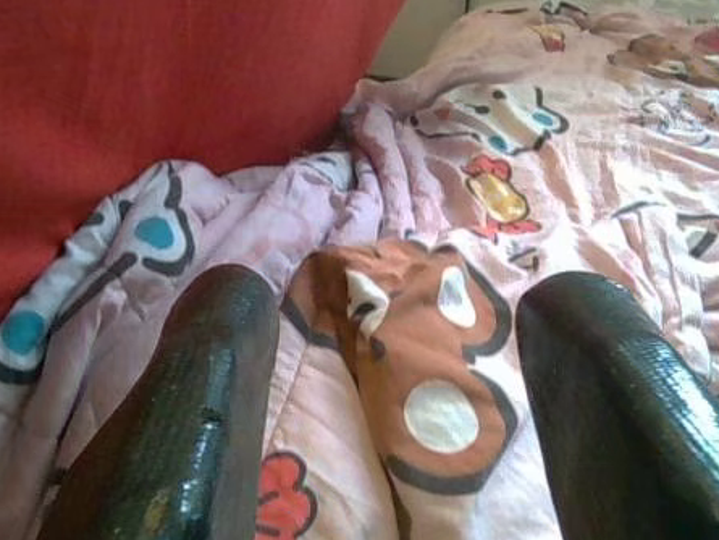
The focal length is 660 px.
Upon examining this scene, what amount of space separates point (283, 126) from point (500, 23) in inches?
23.08

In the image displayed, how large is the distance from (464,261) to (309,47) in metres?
0.26

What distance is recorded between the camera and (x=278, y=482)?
323 millimetres

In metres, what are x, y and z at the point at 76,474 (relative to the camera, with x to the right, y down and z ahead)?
(-0.028, 0.020, 0.062)

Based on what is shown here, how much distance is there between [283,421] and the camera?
0.34 meters

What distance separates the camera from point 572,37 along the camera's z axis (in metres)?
1.04

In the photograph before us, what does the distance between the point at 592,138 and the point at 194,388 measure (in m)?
0.80

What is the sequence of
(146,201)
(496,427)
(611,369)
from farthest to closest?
(146,201), (496,427), (611,369)

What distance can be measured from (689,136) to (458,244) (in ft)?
1.65

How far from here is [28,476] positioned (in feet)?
1.19

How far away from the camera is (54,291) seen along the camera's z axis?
38.1cm

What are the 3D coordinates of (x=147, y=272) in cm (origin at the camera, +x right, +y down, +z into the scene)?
(-13.2, 0.2, 40.2)

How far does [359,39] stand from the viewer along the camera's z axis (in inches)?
27.29

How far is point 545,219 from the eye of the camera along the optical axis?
64.6 cm

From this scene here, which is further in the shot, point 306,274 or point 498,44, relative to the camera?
point 498,44

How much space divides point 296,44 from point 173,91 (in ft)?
0.51

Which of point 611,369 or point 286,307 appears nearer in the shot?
point 611,369

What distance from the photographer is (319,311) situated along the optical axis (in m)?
0.40

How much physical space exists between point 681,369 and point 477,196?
59.6 cm

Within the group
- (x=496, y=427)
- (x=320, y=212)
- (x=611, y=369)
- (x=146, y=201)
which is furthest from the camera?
(x=320, y=212)

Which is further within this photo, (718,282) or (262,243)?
(718,282)

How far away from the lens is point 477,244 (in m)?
0.47

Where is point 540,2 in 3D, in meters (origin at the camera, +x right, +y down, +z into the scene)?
(0.307, -0.454, 1.102)
